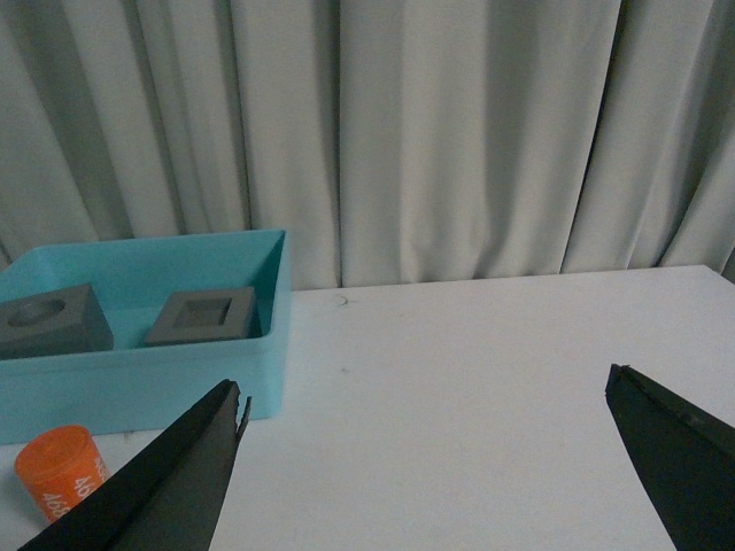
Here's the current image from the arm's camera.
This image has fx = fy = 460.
> how much distance between gripper fingers and the orange cylinder
Reply in plain English.
Looks like 0.310 meters.
